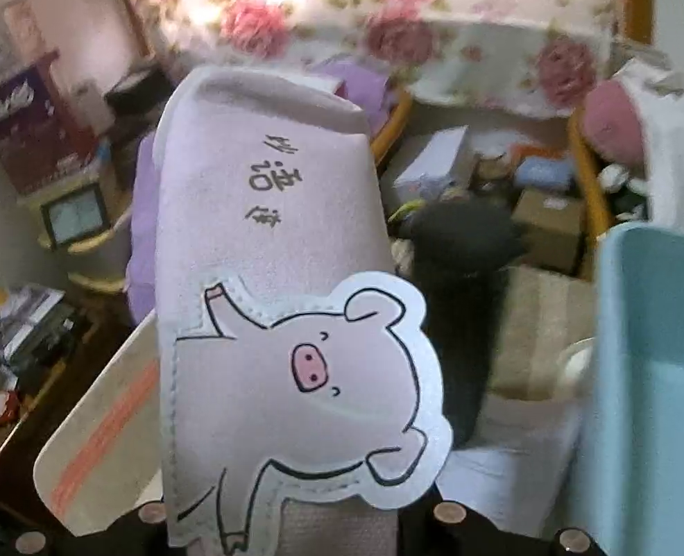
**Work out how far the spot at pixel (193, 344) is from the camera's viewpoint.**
Its depth is about 8.5 centimetres.

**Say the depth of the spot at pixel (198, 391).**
It's 7.9 centimetres away.

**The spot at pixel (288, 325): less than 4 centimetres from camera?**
No.

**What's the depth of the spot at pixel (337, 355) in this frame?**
8.6 centimetres, roughly.

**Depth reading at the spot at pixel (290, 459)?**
The depth is 7.4 centimetres.

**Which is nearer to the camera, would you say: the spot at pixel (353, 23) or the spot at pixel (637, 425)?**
The spot at pixel (637, 425) is closer to the camera.

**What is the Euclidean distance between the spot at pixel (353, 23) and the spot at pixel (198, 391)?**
It's about 108.0 centimetres.

